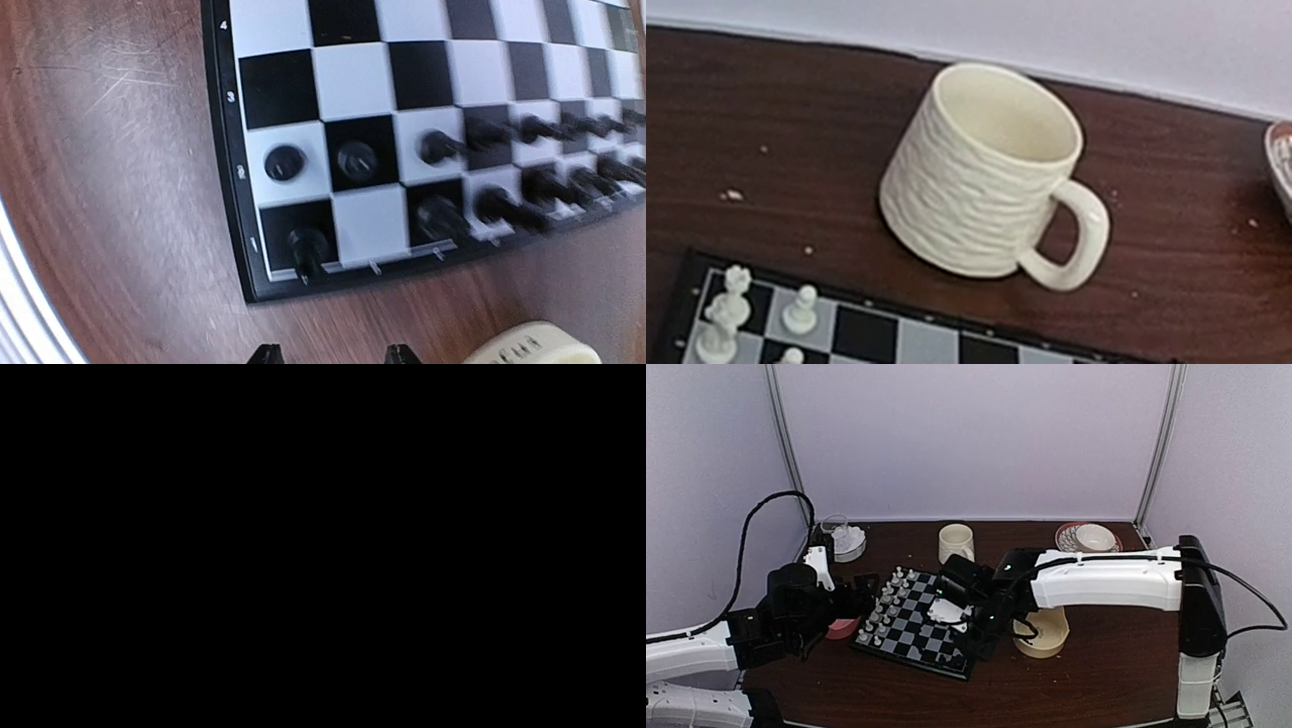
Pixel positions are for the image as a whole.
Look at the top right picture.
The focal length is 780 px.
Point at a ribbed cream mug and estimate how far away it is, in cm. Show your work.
Location: (999, 172)
Opposite edges: (903, 134), (1110, 237)
Span in pixels = sqrt((1110 - 903)^2 + (237 - 134)^2) = 231 px
Real span: about 12.7 cm
Distance = focal length * real span / span in pixels = 780 * 12.7 / 231 = 42.9 cm
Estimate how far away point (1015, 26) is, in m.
0.646
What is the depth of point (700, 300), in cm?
35.9
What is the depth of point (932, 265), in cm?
44.4
